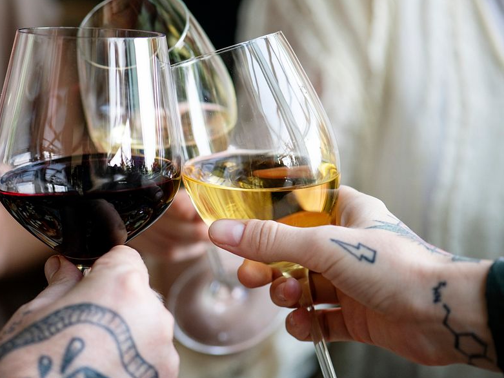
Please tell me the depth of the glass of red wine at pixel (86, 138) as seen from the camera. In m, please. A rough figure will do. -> 0.46 metres.
